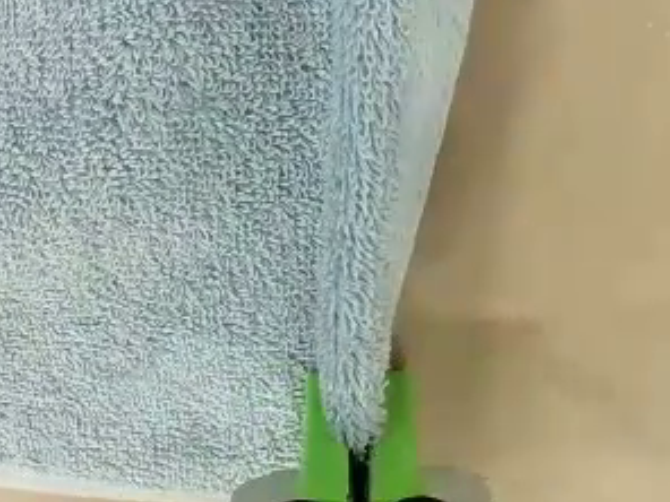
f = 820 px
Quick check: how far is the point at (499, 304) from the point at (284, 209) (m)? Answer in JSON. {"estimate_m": 0.042}
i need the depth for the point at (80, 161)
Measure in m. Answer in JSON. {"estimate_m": 0.139}
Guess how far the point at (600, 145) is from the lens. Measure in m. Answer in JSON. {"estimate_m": 0.133}
